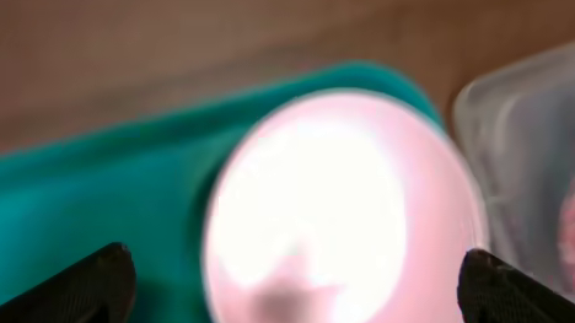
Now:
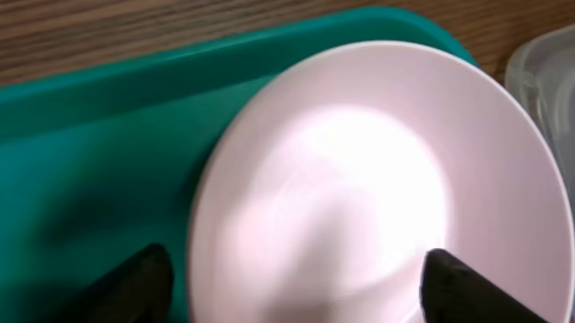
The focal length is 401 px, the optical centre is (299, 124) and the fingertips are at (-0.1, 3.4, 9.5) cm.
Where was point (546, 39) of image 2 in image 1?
[482, 80]
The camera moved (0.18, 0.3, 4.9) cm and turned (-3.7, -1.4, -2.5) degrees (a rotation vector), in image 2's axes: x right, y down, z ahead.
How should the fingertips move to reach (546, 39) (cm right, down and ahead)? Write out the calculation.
In image 1: (482, 80)
Lens distortion: small
With the camera's turn undone = (482, 80) rotated by (3.7, 1.4, 2.5) degrees = (498, 61)
Parallax in x = 498 - 546 = -48 px
Pixels from centre = 498 - 299 = 199 px
Depth = (focal length · move right - pixels from centre · move ahead) / parallax = (401 · 0.18 - 199 · 4.9) / (-48) = (72.18 - 975.1) / (-48) = -902.92 / (-48) = 18.8 cm
Right of the camera = (x - centre x) · depth / focal length = (546 - 299) · 18.8 / 401 = 11.6 cm
Down from the camera = (y - centre y) · depth / focal length = (39 - 124) · 18.8 / 401 = -4.0 cm
Offset = (right, down, depth) - fingertips = (11.6, -4.0, 18.8) - (-0.1, 3.4, 9.5) = (11.7, -7.4, 9.3) cm
If I closed now, would that point be between the fingertips? no
